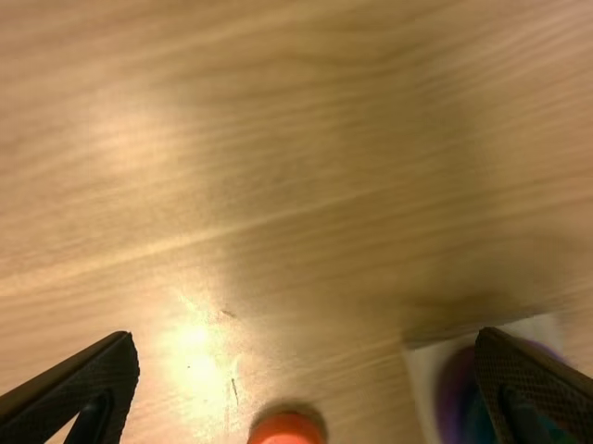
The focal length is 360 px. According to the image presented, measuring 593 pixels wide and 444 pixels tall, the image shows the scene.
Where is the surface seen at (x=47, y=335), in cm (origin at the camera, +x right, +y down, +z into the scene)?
(-14.0, 6.4, 20.0)

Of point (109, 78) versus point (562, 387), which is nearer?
point (562, 387)

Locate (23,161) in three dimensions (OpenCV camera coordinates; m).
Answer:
(-0.152, -0.032, 0.198)

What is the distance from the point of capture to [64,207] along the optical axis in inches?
7.86

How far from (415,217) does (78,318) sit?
0.656 ft

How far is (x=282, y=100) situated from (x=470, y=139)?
11.3cm

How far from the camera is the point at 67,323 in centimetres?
20.0

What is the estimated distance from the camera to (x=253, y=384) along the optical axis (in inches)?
8.14

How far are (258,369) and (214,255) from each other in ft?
0.229

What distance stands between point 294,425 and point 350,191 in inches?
5.22

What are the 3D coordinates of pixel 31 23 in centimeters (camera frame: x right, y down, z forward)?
(-14.7, -10.8, 19.7)

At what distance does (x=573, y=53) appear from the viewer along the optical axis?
21.6 cm

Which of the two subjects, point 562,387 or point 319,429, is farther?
point 319,429

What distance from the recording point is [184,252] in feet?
0.669

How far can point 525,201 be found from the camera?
21.6 centimetres

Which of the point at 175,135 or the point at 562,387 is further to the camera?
the point at 175,135

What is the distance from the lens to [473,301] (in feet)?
0.702

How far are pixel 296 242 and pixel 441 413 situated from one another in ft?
0.382

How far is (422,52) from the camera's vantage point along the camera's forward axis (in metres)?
0.211

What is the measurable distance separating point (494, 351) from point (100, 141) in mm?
209

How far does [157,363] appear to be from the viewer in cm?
20.3
